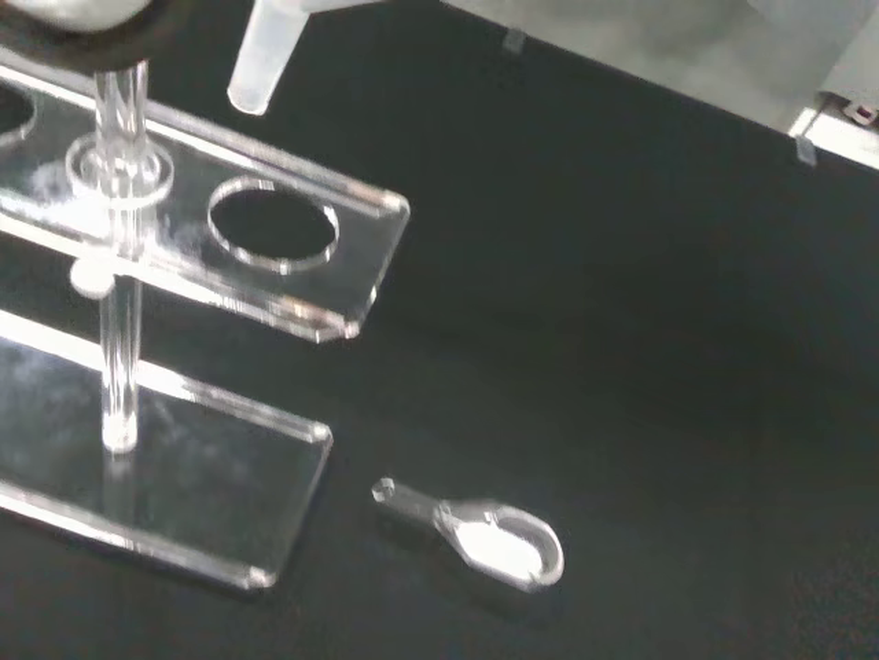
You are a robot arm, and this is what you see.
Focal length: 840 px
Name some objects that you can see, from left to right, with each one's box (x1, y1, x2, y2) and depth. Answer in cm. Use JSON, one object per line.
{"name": "clear acrylic rack", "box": [0, 50, 409, 588], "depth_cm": 42.3}
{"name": "clear glass tube", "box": [95, 62, 150, 454], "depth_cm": 28.6}

